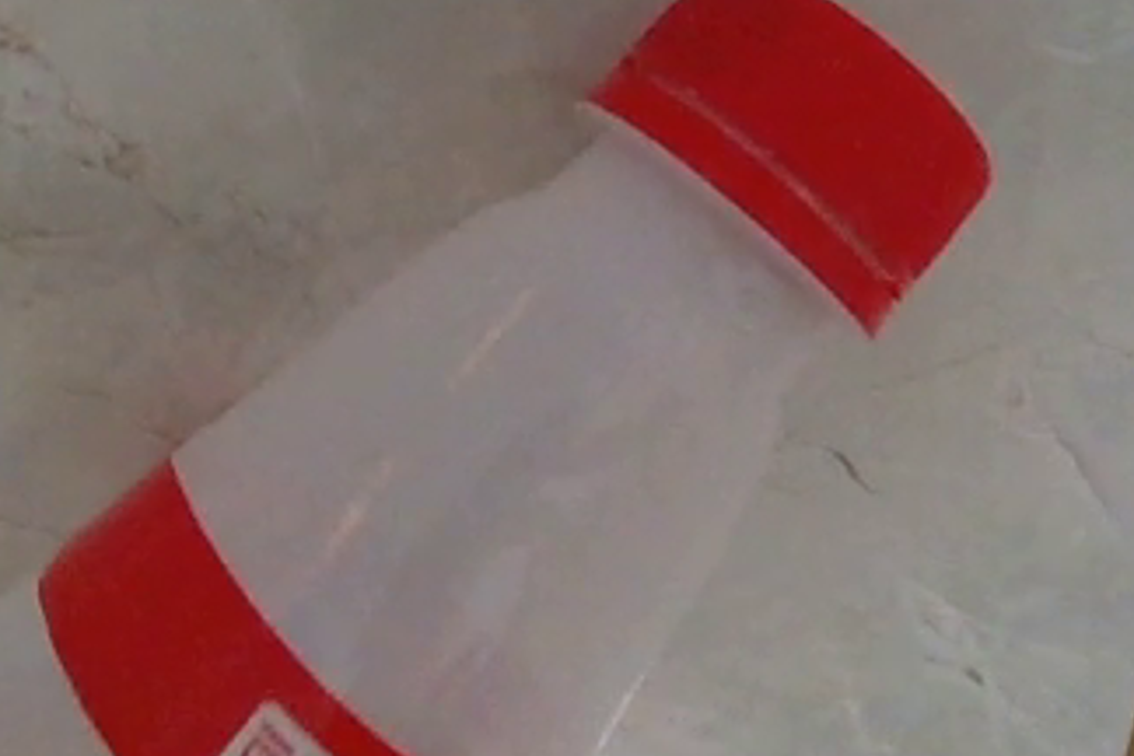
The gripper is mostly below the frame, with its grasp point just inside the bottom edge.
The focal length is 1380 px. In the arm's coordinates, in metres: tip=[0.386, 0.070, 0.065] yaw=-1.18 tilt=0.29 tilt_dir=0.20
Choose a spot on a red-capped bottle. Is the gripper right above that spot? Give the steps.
Red-capped bottle: at (432, 575)
Where the gripper would land: (486, 706)
Error right in the picture: about -0.004 m
Error up in the picture: about 0.009 m
Picture right, in the arm's axes = (cos(yaw), sin(yaw)) = (cos(-1.18), sin(-1.18)) = (0.381, -0.925)
Picture up, in the arm's axes = (-sin(yaw), cos(yaw)) = (0.925, 0.381)
Move = error right * picture right + error up * picture up = -0.004 * (0.381, -0.925) + 0.009 * (0.925, 0.381) = (0.007, 0.007) m
New position = tip + move = (0.386, 0.070) + (0.007, 0.007) = (0.393, 0.077) m
Length of the move = sqrt(0.007^2 + 0.007^2) = 0.010 m
Lined up (within 0.02 m)? 0.010 < 0.02, so yes
